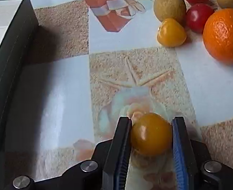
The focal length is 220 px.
[request] The small yellow tomato at [150, 133] is how far from the camera (mm)?
[reply] 109
[request] what is distance of the large orange at [229, 37] to the camera
(in mm)
[reply] 123
[request] Find the real distance, not the image one, between the small yellow tomato at [150, 133] and the large orange at [229, 37]. (in mm)
[reply] 77
[request] what is distance between the spot at [14, 78] and the spot at [147, 29]
(in mm)
[reply] 108
